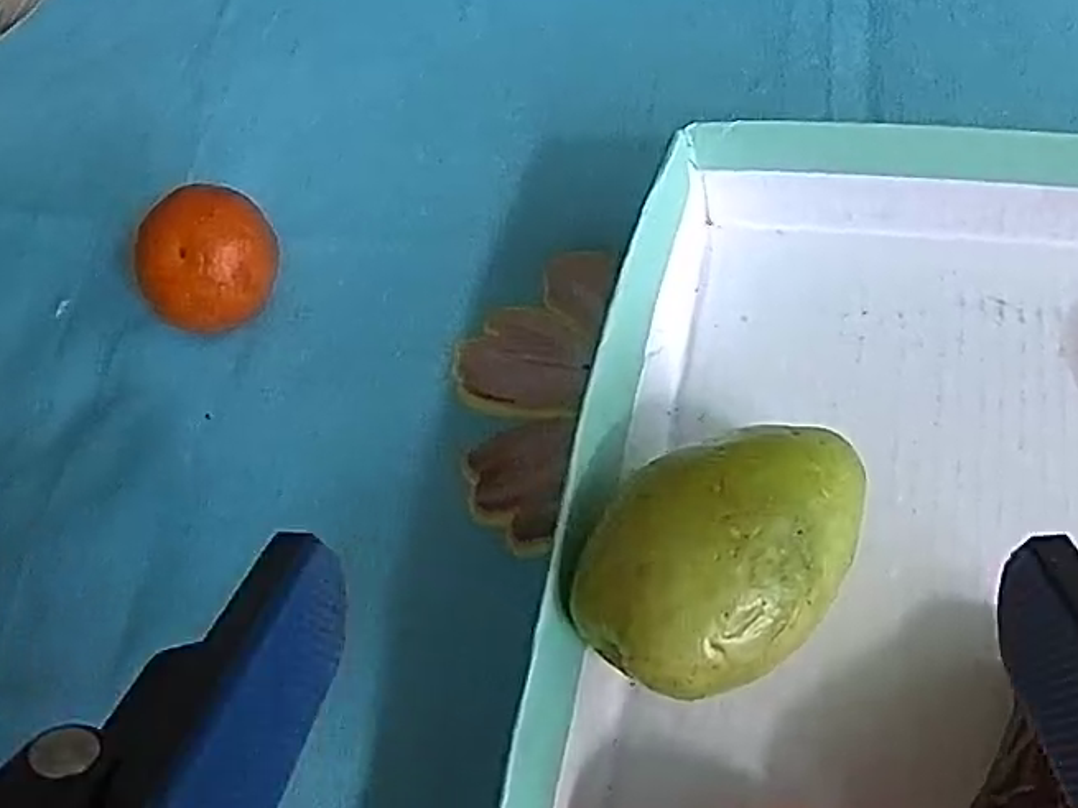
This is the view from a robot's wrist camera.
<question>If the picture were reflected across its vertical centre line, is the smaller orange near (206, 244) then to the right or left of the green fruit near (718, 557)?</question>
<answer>Right</answer>
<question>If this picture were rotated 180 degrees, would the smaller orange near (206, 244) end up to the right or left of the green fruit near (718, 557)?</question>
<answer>Right</answer>
